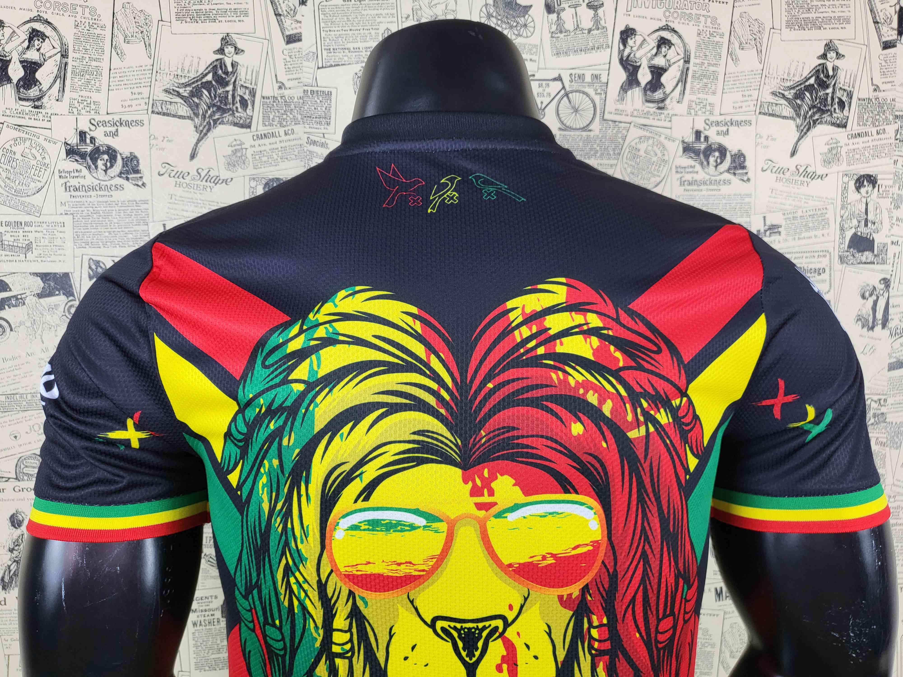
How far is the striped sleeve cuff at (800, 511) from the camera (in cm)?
47.2
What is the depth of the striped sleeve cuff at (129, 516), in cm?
47.4
